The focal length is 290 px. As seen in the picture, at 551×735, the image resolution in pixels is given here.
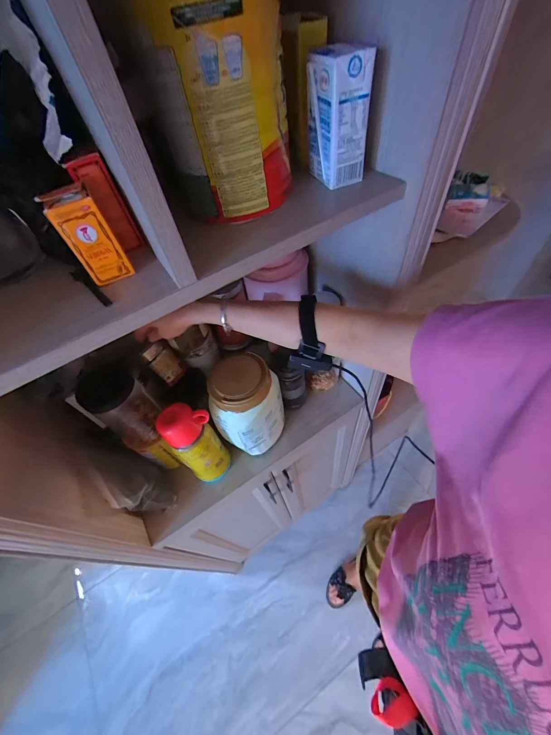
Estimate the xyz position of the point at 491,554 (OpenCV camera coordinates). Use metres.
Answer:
(0.153, 0.132, 0.207)

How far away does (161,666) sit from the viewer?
3.444 ft

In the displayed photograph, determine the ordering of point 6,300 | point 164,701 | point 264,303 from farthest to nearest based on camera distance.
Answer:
point 164,701 > point 264,303 > point 6,300

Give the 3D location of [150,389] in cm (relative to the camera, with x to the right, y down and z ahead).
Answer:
(-24.9, 4.4, 58.4)

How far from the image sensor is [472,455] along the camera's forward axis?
254 mm

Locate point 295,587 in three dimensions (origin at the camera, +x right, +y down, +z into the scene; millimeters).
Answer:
(80, 867, 1159)

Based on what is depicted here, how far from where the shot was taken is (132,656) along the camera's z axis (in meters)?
1.078

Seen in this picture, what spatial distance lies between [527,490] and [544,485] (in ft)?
0.035

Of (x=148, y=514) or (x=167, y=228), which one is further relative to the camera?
(x=148, y=514)

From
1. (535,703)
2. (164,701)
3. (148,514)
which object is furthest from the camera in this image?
(164,701)

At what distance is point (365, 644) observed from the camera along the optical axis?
1017 mm

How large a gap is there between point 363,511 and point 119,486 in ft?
3.635

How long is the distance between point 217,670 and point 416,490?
1.014m

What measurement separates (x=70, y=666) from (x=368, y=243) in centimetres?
169.3

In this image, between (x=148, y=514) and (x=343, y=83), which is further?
(x=148, y=514)

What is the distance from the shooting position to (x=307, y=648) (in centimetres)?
104.8

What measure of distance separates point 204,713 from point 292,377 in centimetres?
122.3

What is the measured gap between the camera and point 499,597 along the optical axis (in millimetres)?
192

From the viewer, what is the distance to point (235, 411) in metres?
0.488

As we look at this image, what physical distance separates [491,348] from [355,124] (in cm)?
25.4

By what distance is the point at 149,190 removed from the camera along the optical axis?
203mm

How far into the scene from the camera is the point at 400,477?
132.4cm

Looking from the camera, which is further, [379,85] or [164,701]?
[164,701]
